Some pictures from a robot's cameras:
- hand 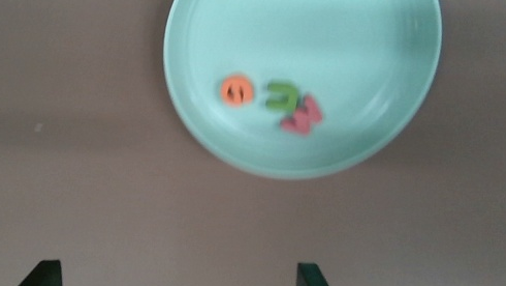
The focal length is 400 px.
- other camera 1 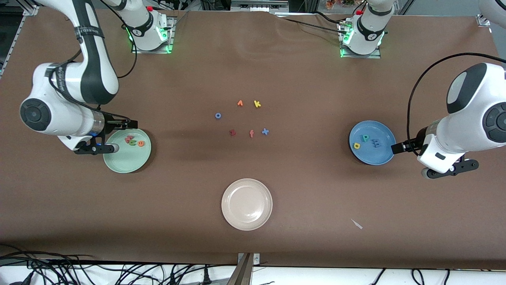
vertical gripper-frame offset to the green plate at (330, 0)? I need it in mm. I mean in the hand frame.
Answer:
135 mm up
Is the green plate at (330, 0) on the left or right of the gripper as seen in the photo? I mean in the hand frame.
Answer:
right
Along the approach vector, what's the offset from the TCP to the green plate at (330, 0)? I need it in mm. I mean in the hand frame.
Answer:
about 141 mm
